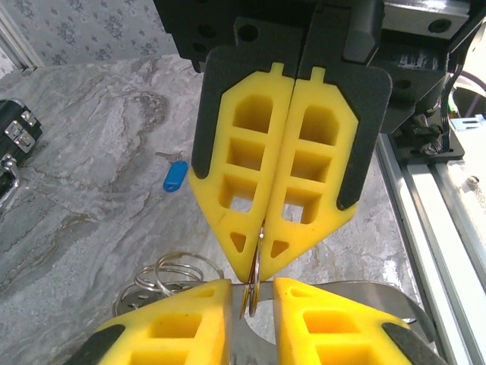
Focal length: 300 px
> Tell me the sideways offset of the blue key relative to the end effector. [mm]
90 millimetres to the left, roughly.
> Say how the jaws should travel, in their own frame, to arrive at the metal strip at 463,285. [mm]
Move 177 millimetres to the right, 110 millimetres down and 117 millimetres forward.
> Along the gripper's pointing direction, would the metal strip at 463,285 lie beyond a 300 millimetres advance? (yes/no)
No.
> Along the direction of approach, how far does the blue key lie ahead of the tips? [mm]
Approx. 272 millimetres.
